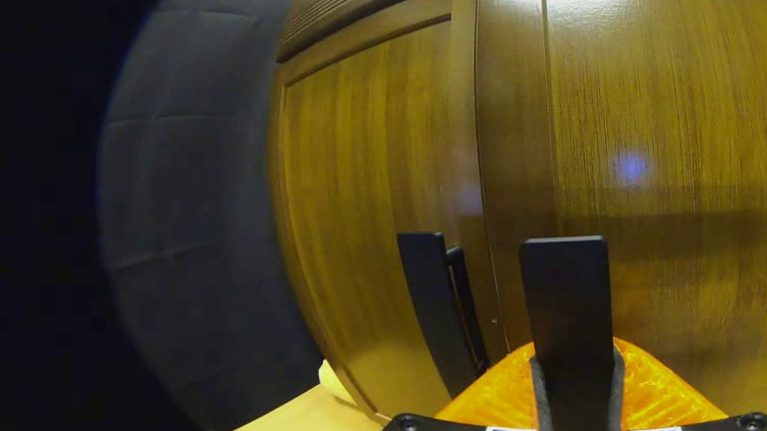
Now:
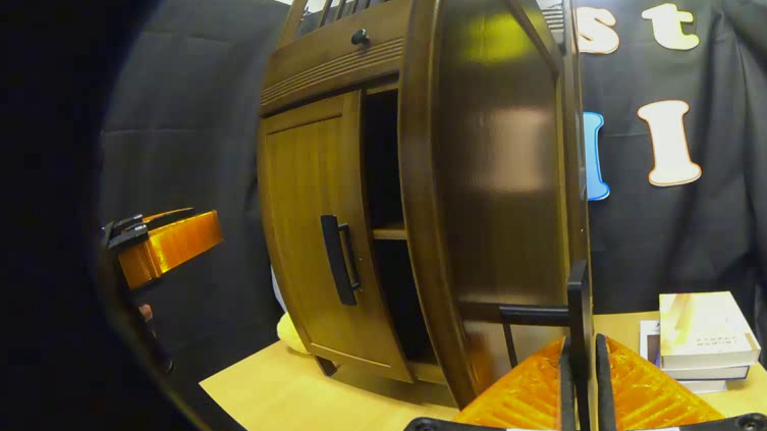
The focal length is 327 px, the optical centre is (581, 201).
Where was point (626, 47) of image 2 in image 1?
hidden
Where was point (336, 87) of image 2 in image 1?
out of view
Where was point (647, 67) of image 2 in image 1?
out of view
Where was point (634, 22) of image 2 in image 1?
out of view
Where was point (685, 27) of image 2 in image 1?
out of view
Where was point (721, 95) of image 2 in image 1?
out of view
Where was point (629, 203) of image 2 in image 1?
out of view
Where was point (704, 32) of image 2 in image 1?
out of view
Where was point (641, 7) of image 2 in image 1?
out of view
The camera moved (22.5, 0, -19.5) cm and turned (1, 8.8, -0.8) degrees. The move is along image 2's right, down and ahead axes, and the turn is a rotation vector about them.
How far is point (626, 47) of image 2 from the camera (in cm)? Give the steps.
Match in image 1: hidden, so can't triangulate
Depth by eye ≈ 105.4 cm
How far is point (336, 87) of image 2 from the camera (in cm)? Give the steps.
Match in image 1: out of view, so can't triangulate
Depth by eye ≈ 34.5 cm
